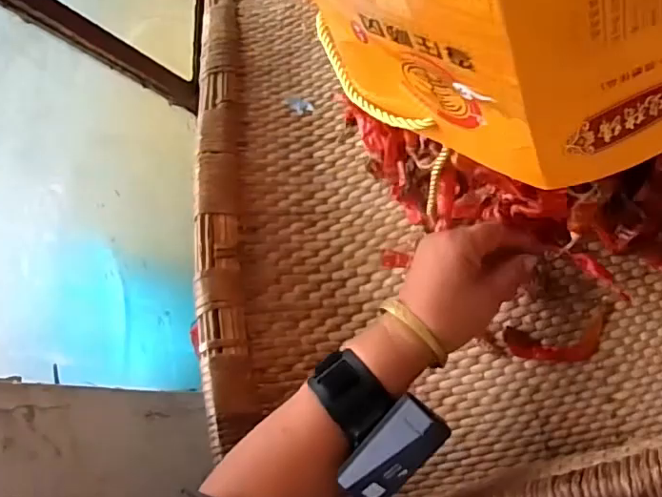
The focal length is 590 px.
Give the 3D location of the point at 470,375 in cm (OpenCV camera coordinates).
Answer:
(10.9, 10.2, 45.2)

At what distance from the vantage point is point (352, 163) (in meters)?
0.548

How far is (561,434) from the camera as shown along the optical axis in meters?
0.401

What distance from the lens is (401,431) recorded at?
1.038ft

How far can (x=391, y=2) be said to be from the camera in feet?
0.690

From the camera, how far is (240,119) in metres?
0.568

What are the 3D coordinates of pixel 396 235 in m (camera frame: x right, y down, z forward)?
(0.057, -0.011, 0.509)

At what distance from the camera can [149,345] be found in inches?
36.63

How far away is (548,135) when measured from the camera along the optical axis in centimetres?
23.1

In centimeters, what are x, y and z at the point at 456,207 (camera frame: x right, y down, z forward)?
(9.1, -3.0, 41.7)

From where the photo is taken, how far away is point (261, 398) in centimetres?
45.7

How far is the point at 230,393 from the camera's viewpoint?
444 mm
